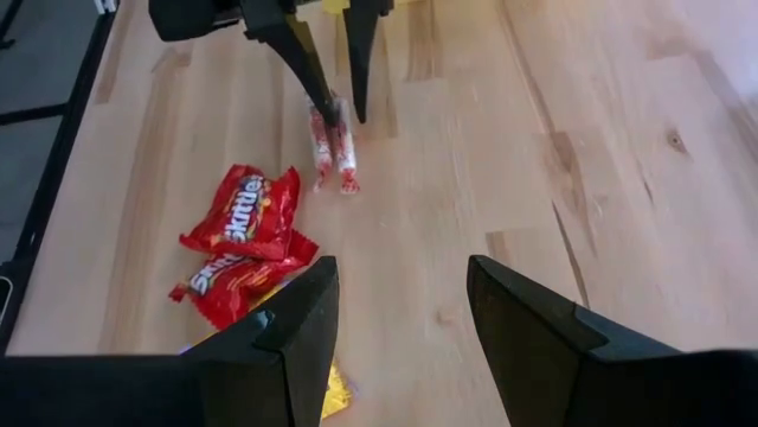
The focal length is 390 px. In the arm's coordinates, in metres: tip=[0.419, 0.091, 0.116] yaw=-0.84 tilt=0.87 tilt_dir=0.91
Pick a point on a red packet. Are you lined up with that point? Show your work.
Red packet: at (245, 225)
Going straight down, the gripper lands at: (440, 346)
Offset right in the picture ≈ -0.112 m
Offset up in the picture ≈ 0.070 m
Picture right, in the arm's axes = (cos(yaw), sin(yaw)) = (cos(-0.84), sin(-0.84)) = (0.667, -0.745)
Picture up, in the arm's axes = (-sin(yaw), cos(yaw)) = (0.745, 0.667)
Move = offset right * picture right + offset up * picture up = -0.112 * (0.667, -0.745) + 0.070 * (0.745, 0.667) = (-0.023, 0.130) m
New position = tip + move = (0.419, 0.091) + (-0.023, 0.130) = (0.396, 0.221) m
Distance to move = sqrt((-0.023)^2 + 0.130^2) = 0.132 m
Lined up (within 0.02 m)? 0.132 >= 0.02, so no
